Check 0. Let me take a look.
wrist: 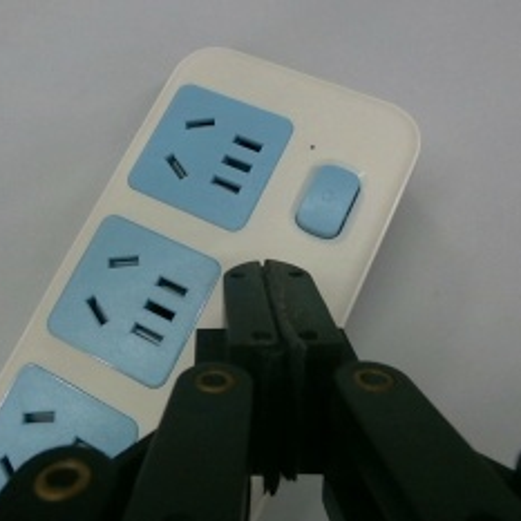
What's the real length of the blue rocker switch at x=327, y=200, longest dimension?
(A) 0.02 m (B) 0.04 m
A
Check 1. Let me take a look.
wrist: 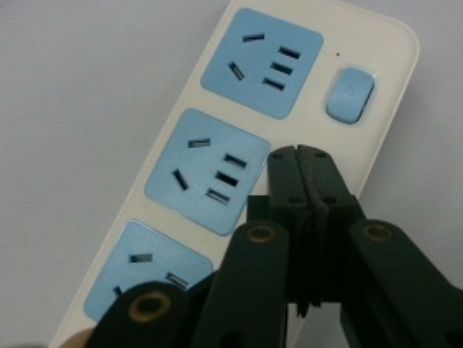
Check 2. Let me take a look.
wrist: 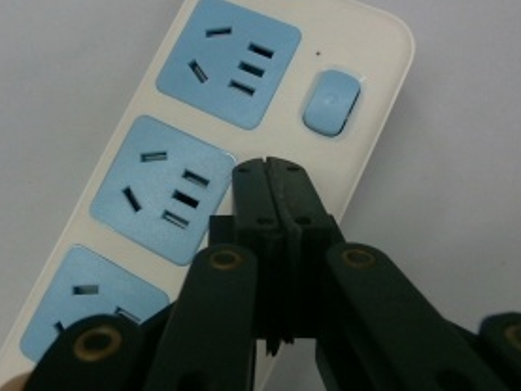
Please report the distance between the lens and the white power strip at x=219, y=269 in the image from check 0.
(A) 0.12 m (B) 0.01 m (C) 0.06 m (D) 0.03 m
A
